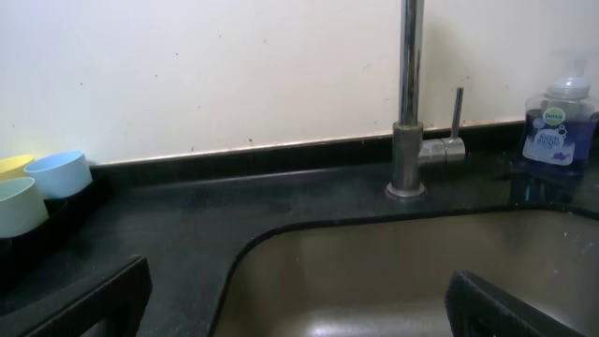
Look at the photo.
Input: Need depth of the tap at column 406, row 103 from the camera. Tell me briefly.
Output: It's about 35.9 cm away.
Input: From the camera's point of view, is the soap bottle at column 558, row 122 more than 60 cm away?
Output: Nope.
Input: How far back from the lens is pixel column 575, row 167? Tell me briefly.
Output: Looks like 41.1 cm.
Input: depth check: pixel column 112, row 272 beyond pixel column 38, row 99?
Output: Nope.
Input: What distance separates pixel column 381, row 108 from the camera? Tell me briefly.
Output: About 46.2 cm from the camera.
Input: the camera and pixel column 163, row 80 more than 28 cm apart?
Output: Yep.
